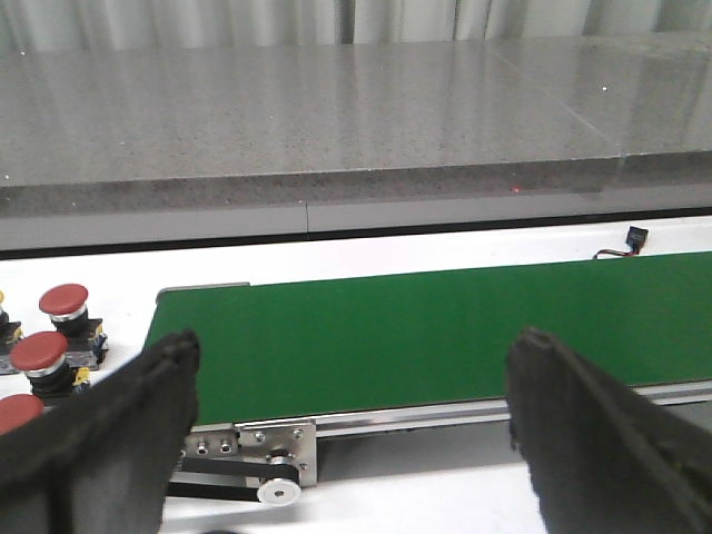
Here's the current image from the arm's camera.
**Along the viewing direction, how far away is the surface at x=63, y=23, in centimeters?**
109.6 centimeters from the camera.

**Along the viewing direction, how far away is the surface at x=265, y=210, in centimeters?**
64.6 centimeters from the camera.

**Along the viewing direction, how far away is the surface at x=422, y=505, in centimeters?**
38.1 centimeters from the camera.

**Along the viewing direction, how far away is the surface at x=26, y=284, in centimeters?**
59.9 centimeters from the camera.

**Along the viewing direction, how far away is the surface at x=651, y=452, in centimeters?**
7.2 centimeters from the camera.

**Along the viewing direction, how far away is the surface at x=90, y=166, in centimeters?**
62.9 centimeters from the camera.

